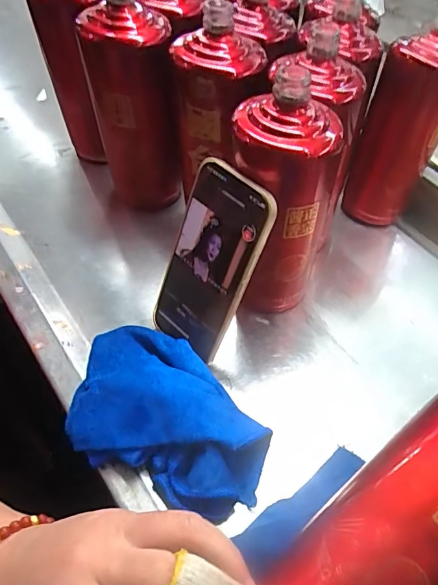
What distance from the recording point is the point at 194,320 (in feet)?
1.264

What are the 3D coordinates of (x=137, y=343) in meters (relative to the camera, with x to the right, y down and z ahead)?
(-0.069, 0.047, 0.380)

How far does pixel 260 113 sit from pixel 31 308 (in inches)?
10.51

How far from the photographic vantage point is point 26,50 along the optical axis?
0.992 meters

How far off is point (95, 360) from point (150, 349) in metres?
0.046

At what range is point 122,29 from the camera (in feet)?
1.414

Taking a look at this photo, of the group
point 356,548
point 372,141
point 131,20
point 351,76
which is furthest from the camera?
point 372,141

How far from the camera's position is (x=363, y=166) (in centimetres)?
50.8

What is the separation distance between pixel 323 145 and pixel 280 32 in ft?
0.621

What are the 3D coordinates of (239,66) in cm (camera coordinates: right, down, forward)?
(2.0, -18.1, 40.0)

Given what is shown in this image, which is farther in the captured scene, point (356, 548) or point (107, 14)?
point (107, 14)

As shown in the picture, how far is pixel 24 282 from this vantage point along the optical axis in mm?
465

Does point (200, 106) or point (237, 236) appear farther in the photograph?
point (200, 106)

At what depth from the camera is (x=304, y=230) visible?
1.177 feet

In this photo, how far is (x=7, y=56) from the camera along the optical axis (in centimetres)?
103.8

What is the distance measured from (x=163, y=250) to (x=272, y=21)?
0.239 m

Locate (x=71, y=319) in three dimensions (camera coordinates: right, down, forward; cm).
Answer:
(-13.9, 3.1, 43.6)

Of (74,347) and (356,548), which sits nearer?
(356,548)

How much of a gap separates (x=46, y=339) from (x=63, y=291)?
0.065 meters

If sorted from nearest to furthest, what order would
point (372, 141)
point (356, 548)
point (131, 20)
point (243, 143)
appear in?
point (356, 548), point (243, 143), point (131, 20), point (372, 141)

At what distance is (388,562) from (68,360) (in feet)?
1.033

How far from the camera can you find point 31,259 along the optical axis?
0.485m

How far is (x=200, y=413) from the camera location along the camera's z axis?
306mm
